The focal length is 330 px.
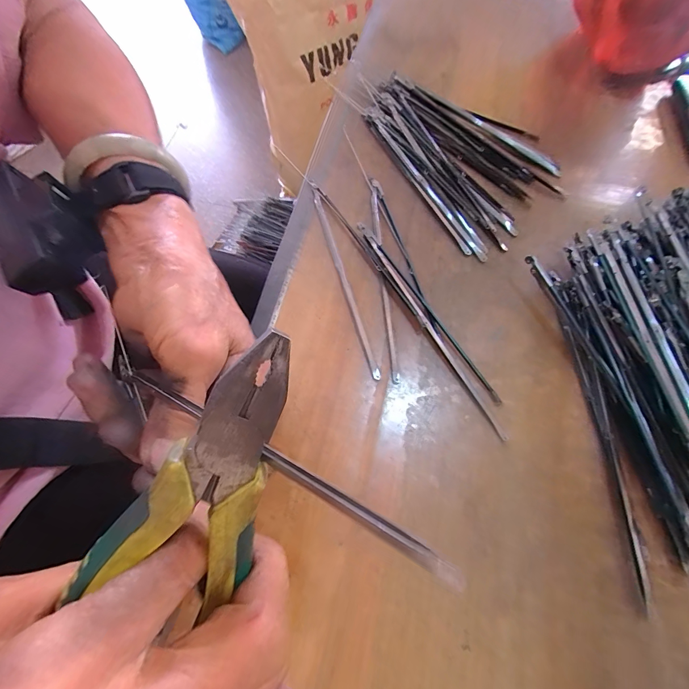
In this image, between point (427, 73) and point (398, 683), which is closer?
point (398, 683)

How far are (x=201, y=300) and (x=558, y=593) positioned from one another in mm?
251

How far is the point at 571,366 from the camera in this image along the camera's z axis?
0.235 metres

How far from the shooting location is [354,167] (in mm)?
308

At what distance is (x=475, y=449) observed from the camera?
0.210m

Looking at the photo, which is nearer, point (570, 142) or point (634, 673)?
point (634, 673)

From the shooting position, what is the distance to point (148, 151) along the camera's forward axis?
0.671 feet

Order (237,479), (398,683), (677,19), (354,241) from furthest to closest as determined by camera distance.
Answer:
(677,19)
(354,241)
(398,683)
(237,479)

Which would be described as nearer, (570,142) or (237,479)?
(237,479)

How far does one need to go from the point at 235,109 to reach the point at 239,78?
5.17 inches

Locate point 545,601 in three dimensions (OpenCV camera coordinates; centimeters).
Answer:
(11.1, 14.2, 18.2)

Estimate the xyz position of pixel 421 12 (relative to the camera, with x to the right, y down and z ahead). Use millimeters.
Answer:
(103, -447, 444)

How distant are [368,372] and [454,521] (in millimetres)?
104

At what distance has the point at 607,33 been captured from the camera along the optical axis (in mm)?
360

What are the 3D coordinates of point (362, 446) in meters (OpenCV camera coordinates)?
(0.011, 0.066, 0.211)

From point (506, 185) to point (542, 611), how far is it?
0.316 m

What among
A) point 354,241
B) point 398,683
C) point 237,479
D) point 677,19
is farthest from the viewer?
point 677,19

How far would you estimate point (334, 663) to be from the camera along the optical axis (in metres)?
0.168

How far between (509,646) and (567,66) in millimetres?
556

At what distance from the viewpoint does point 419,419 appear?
0.219 meters

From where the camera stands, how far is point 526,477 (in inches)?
8.12

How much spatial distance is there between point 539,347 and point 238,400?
22.4 centimetres

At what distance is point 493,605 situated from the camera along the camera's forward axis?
0.591 ft
